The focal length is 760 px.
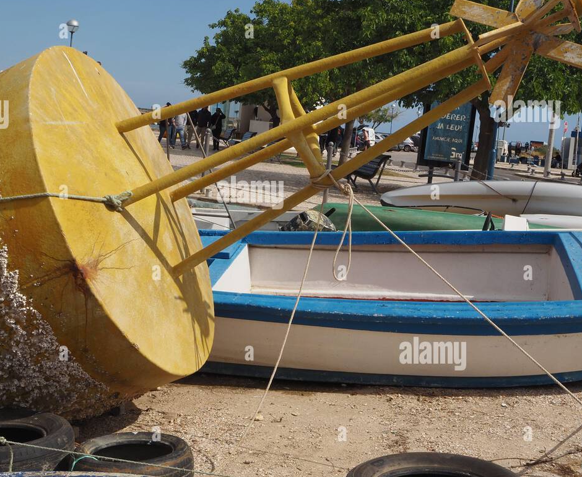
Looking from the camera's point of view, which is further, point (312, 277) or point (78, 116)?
point (312, 277)

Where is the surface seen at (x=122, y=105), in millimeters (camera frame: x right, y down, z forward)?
(-1150, -909, 5102)

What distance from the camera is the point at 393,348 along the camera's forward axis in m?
5.88

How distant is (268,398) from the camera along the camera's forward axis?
5741 millimetres

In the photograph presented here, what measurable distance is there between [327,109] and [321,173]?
1.11 feet

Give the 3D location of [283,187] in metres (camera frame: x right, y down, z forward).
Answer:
(-0.20, -1.28, 18.93)

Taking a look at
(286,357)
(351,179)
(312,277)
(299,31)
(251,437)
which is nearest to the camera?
(251,437)

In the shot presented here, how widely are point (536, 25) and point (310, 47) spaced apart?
755 inches

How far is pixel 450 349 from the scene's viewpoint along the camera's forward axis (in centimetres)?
587

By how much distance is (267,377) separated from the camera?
238 inches

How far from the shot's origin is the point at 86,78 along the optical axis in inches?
181

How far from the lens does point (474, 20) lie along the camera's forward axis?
172 inches

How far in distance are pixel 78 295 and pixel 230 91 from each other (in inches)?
60.7

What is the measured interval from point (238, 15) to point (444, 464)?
40.3 meters

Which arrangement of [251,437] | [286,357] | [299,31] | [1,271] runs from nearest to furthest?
[1,271], [251,437], [286,357], [299,31]

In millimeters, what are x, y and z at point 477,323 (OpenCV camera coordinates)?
(1404, 641, 5799)

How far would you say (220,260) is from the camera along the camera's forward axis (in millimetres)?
6891

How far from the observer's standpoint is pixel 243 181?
769 inches

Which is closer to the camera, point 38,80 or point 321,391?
point 38,80

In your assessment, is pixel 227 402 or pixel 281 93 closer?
pixel 281 93

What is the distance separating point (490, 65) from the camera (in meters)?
4.33

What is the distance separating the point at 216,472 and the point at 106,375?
3.07ft

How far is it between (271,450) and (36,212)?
2.17 m
